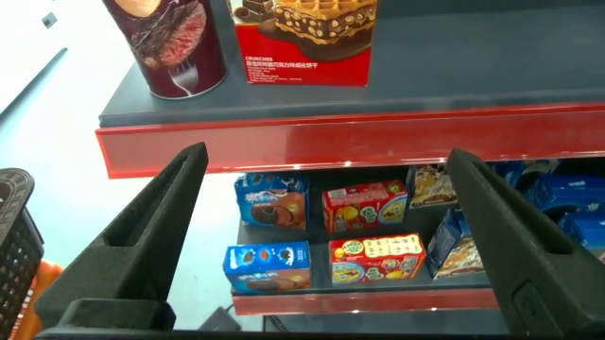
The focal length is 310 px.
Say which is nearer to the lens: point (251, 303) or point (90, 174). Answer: Point (251, 303)
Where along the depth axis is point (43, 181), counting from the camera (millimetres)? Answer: 1454 mm
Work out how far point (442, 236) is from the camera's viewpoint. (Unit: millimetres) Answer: 456 mm
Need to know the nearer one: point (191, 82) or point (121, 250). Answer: Point (121, 250)
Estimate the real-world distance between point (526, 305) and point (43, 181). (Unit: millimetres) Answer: 1887 mm
